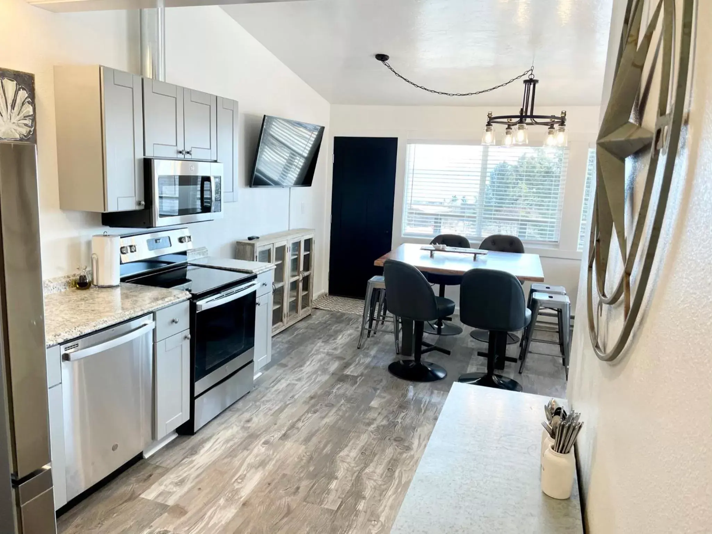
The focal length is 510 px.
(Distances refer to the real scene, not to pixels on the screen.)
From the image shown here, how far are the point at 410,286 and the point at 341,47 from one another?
89.4 inches

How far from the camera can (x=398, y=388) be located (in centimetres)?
391

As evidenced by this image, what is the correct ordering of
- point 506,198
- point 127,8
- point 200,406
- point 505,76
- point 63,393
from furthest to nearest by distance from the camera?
point 506,198 → point 505,76 → point 200,406 → point 127,8 → point 63,393

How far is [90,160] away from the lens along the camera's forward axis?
2.66m

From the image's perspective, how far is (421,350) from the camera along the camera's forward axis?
4.34 meters

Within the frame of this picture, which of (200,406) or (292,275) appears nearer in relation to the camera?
(200,406)

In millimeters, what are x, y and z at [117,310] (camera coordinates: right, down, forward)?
(-1163, 212, 2471)

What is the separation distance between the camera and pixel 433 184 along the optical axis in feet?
20.1

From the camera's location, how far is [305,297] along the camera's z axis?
5684mm

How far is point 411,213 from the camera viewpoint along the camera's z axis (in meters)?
6.27

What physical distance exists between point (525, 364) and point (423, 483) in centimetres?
352

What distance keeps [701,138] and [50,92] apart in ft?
9.63

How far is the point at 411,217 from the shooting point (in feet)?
20.6

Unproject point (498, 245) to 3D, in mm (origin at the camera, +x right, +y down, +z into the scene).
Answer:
(1499, -227, 5320)

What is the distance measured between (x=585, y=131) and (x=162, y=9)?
432cm

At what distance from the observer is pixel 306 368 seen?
422 cm

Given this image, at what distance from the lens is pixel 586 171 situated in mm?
5516

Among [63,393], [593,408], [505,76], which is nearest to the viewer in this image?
[593,408]

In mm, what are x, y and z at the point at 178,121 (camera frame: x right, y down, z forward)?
(-1104, -906, 3156)

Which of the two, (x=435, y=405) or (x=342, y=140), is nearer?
(x=435, y=405)

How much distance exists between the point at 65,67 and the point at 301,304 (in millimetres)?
3363

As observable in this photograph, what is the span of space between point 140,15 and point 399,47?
2103mm

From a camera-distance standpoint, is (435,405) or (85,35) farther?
(435,405)
